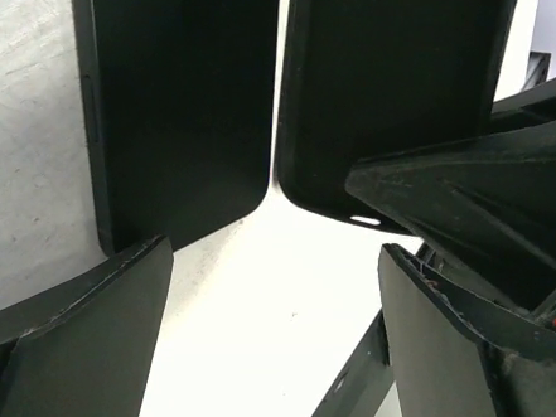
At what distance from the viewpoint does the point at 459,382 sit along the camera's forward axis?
0.257 ft

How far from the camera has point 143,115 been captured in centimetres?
13.7

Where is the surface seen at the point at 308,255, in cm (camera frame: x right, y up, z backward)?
(1.6, -2.4, -25.3)

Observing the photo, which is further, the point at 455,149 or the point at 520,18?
the point at 520,18

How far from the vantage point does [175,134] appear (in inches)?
5.88

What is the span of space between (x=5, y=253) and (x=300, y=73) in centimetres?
11.3

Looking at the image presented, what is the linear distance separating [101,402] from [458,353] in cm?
6.9

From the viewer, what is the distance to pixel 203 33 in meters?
0.14

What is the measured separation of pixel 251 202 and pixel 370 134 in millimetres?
52

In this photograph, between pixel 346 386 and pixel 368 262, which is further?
pixel 346 386

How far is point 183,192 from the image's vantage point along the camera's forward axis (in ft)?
0.53

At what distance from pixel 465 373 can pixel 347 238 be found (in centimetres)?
21.1

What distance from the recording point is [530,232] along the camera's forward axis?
0.15 metres

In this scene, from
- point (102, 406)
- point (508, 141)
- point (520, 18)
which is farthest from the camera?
point (520, 18)

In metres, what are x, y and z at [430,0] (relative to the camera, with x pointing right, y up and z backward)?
(0.048, 0.066, -0.153)

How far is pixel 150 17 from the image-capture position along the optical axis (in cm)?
12.8

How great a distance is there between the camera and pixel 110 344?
0.10 meters

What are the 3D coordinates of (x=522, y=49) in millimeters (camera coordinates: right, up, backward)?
(244, 159, -481)

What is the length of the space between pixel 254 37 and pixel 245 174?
0.05 metres

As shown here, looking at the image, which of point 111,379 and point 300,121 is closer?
point 111,379

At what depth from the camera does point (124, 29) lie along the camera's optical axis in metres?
0.12

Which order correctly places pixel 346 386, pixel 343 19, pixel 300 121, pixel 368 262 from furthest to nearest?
pixel 346 386 → pixel 368 262 → pixel 300 121 → pixel 343 19
